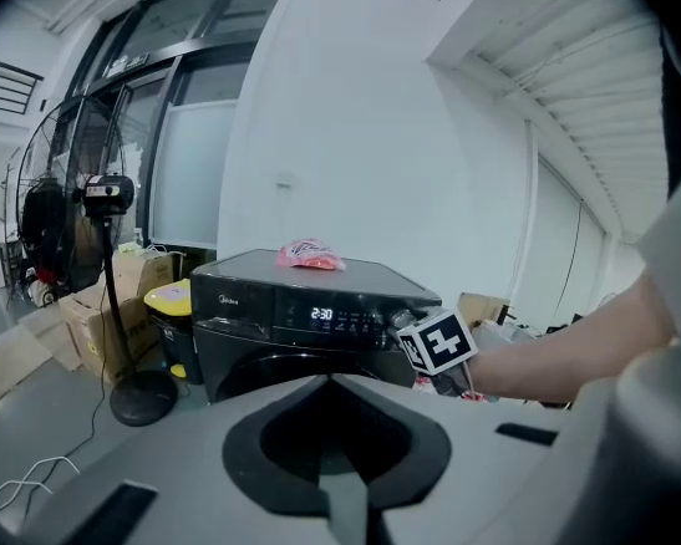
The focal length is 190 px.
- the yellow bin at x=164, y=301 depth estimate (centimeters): 70.6
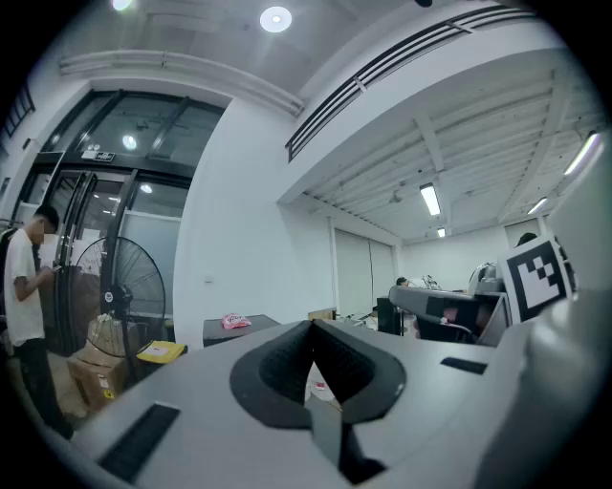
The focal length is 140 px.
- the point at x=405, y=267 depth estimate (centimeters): 473.8
